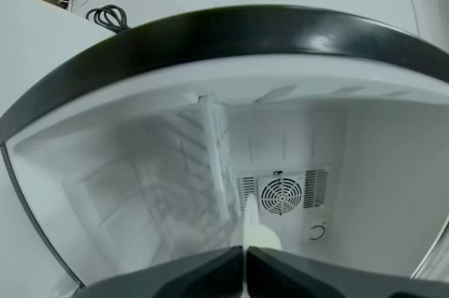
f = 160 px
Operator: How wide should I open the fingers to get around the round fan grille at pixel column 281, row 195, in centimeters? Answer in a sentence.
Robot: A grasp on the round fan grille at pixel column 281, row 195 requires a jaw opening of about 8.1 centimeters.
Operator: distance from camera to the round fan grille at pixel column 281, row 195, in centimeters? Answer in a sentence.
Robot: The round fan grille at pixel column 281, row 195 sits 30.3 centimeters from the camera.
